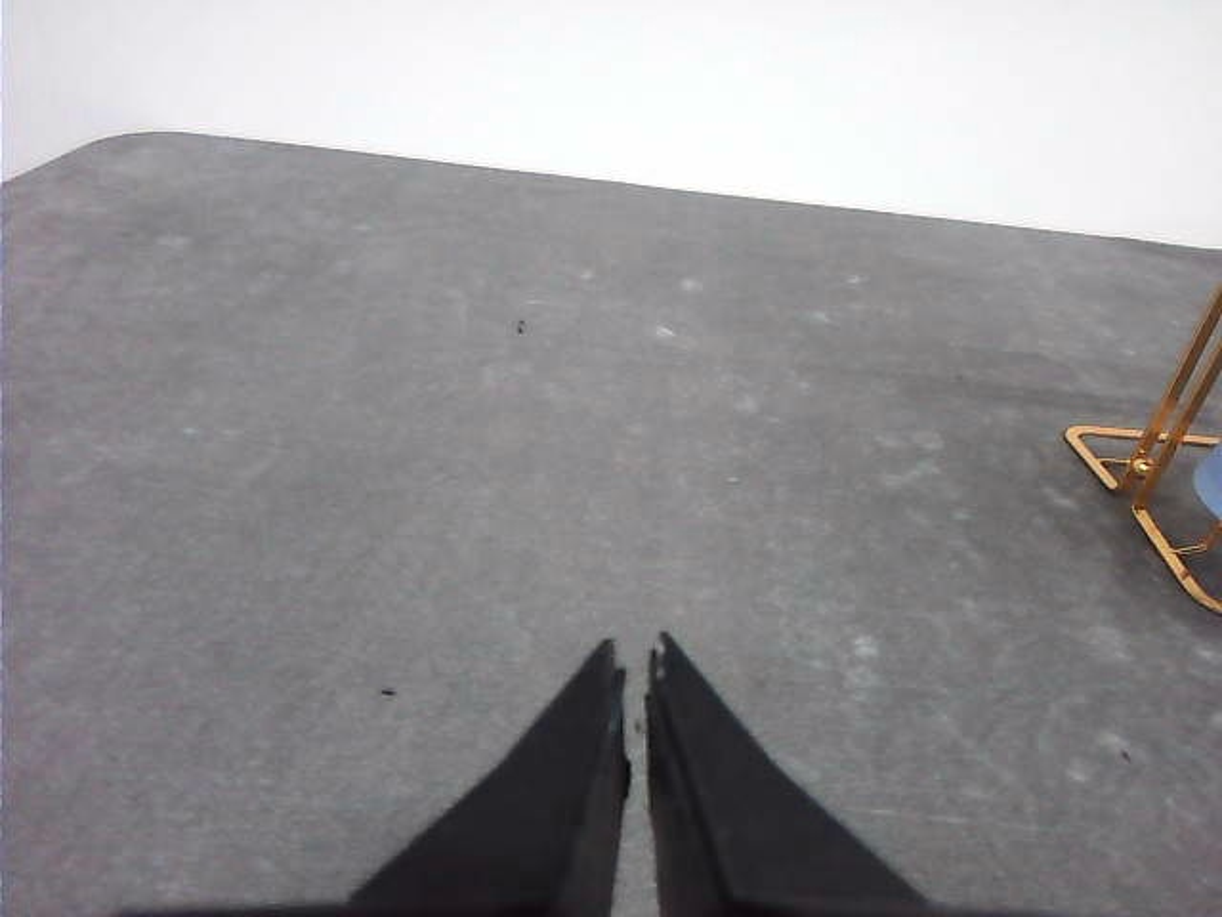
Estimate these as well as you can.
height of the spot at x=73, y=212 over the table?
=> 0.0 centimetres
